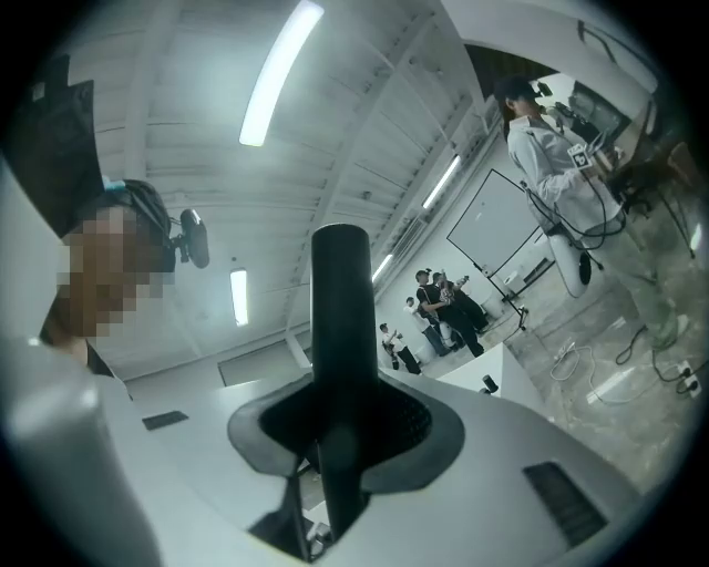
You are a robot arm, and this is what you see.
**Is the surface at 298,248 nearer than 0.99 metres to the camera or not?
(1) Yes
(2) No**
(2)

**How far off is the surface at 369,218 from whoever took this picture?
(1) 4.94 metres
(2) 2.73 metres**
(2)

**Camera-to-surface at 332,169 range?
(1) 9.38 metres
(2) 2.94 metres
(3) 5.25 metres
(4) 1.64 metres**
(4)

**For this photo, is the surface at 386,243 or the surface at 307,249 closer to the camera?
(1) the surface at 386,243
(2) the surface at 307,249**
(2)

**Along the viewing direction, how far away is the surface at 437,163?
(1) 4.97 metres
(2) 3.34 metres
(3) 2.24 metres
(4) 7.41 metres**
(3)

